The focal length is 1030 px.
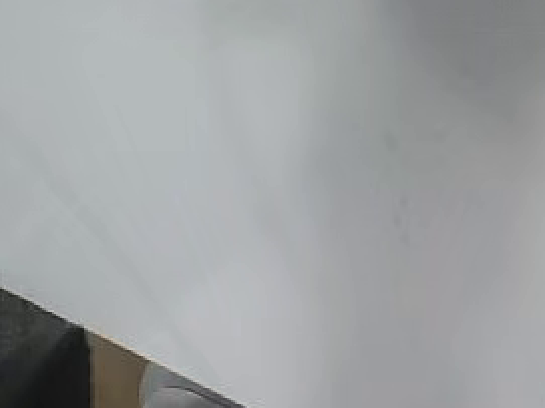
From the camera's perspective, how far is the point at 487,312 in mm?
332

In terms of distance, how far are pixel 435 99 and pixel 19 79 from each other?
19.1 centimetres

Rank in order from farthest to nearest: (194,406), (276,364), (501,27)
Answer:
(194,406), (276,364), (501,27)

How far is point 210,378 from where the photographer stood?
15.97 inches

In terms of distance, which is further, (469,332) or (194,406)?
(194,406)

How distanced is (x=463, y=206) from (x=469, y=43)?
2.06 inches

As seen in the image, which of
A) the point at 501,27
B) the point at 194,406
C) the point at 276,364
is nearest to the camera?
the point at 501,27

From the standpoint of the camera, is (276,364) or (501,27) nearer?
(501,27)

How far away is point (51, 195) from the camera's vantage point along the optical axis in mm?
434

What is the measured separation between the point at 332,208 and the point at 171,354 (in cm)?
10.2

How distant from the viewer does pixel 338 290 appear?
0.36 meters

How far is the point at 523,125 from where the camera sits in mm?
310

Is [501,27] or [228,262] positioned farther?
[228,262]

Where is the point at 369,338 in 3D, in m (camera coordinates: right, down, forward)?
(0.033, 0.046, 0.359)

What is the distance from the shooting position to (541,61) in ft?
0.99

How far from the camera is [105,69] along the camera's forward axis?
1.320ft

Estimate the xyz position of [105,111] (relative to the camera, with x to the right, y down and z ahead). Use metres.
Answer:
(-0.066, -0.037, 0.407)

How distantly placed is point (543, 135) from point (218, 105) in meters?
0.12

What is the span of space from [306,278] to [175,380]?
0.09 metres

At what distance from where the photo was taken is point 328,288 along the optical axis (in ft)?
1.20

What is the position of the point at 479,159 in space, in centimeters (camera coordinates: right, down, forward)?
(6.5, -1.4, 32.1)

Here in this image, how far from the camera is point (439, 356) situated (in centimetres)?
34.5

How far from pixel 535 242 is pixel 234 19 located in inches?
5.14
